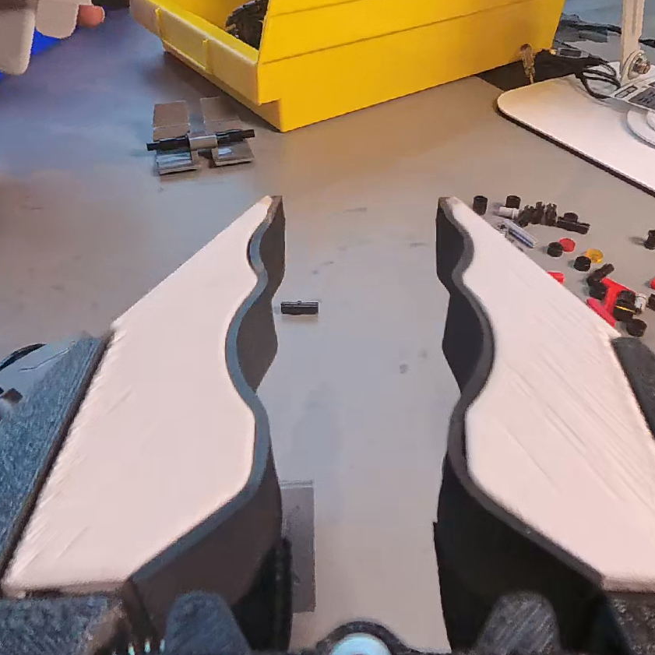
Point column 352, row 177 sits 36 centimeters from the camera.
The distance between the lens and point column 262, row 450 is 8 centimeters.
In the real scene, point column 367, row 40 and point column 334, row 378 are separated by 24 centimeters, point to point.
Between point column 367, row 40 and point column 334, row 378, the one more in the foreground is point column 334, row 378.
